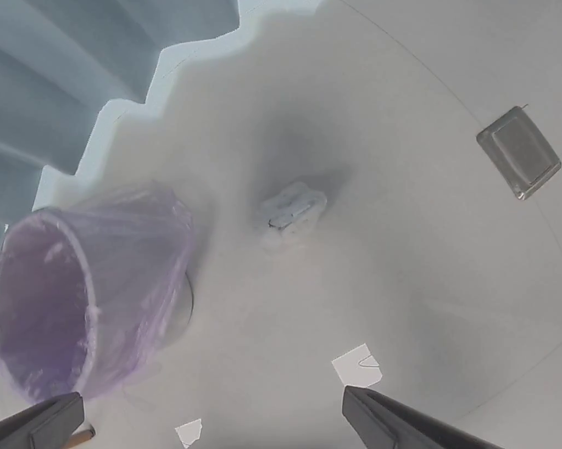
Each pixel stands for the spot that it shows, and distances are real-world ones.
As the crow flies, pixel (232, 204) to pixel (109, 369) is 304 millimetres.
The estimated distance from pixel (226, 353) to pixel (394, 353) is 250 millimetres.
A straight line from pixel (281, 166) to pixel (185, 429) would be 472 millimetres long.
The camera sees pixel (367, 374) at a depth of 367 millimetres.
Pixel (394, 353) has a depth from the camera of 366 millimetres.
